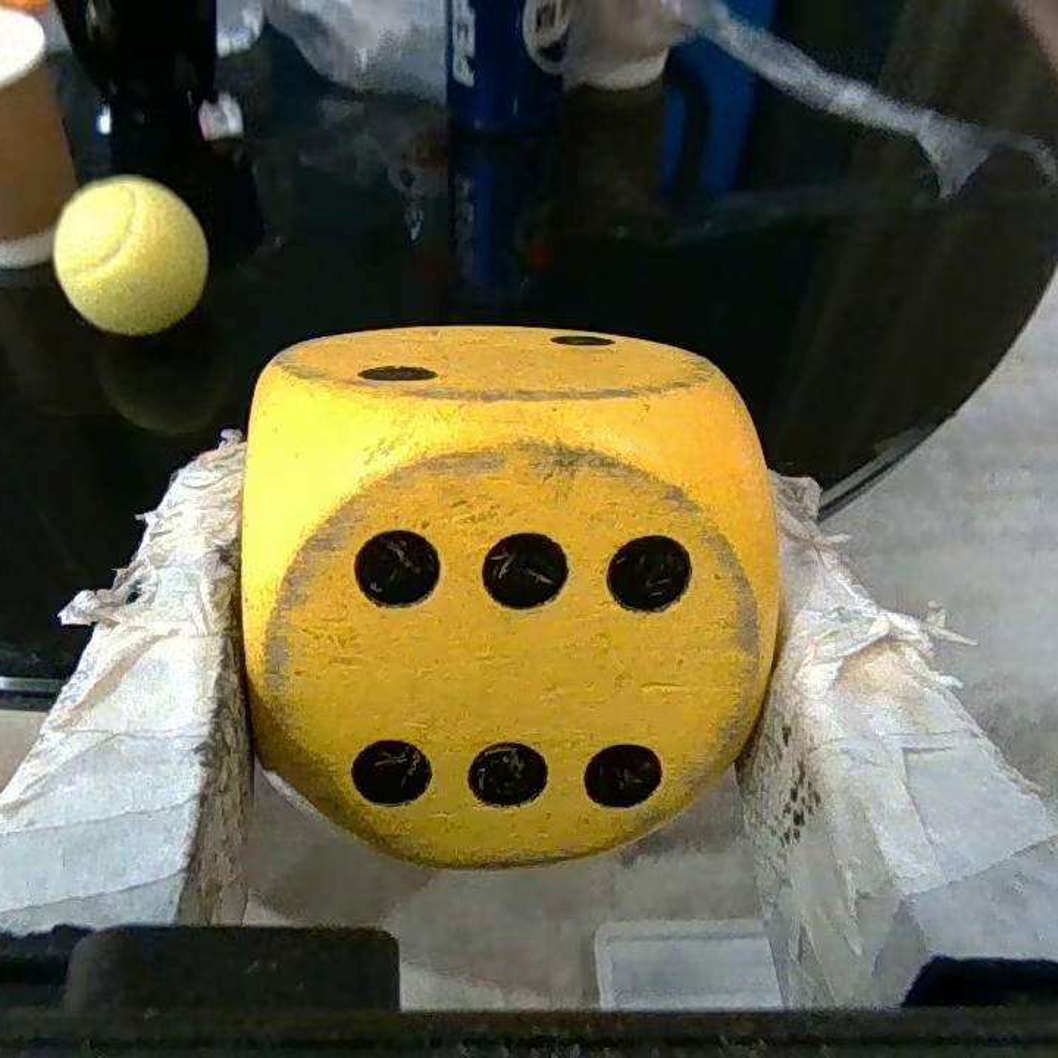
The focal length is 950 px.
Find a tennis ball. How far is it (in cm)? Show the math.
Location: (130, 240)
Edge pixels: (105, 180), (155, 331)
Size in the image = sqrt((155 - 105)^2 + (331 - 180)^2) = 159 px
Physical size ≈ 6.5 cm
Depth = focal length * physical size / size in the image = 950 * 6.5 / 159 = 38.8 cm
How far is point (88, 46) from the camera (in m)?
0.49
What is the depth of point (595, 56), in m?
0.52
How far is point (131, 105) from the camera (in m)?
0.53
